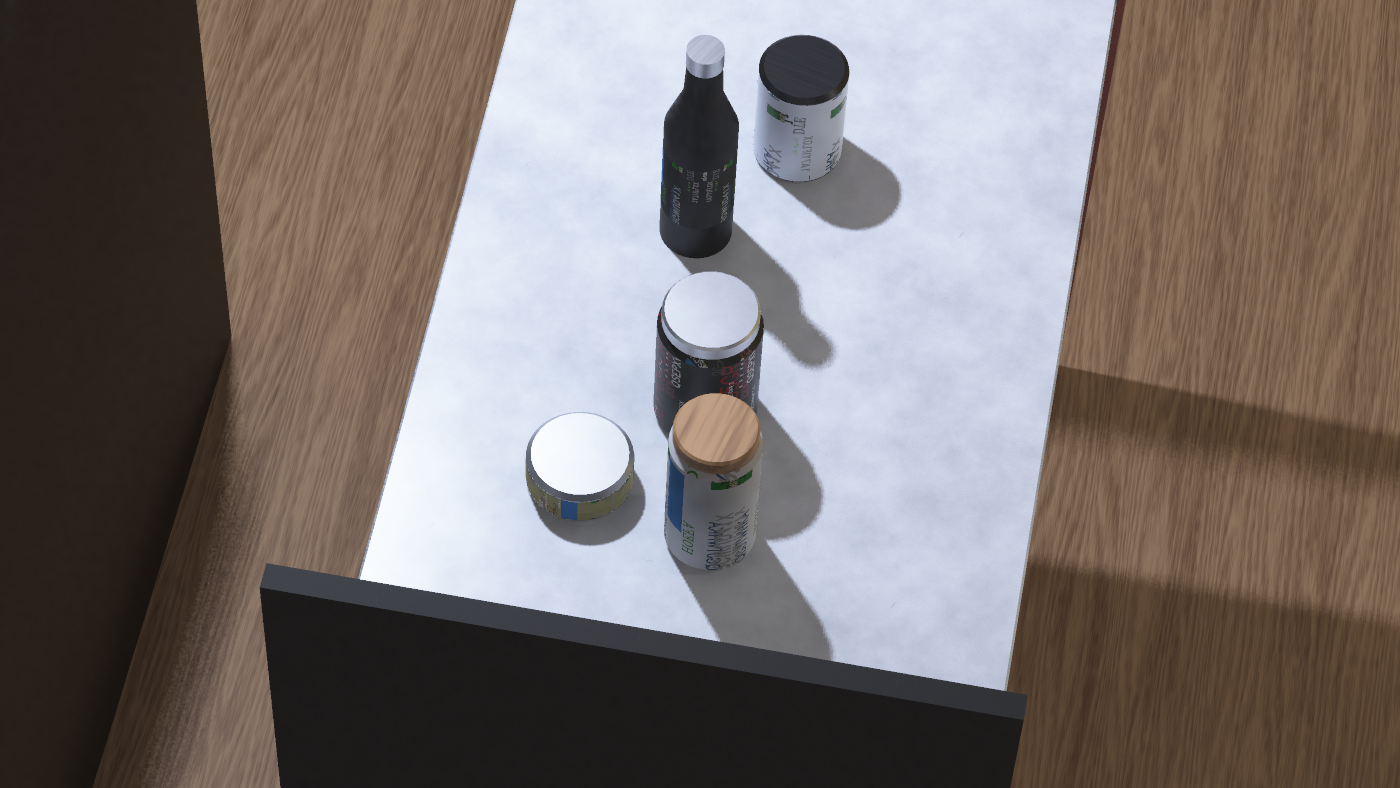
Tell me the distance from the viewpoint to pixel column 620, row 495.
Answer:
3.15 m
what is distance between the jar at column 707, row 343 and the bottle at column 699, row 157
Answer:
0.18 m
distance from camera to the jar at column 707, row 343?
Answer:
3.10 m
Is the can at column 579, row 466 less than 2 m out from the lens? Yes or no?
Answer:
No
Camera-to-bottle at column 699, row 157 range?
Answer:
3.20 m
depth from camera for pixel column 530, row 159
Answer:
3.36 m
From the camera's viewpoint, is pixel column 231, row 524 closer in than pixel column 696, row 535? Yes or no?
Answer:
No
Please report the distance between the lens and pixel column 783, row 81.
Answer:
3.28 m
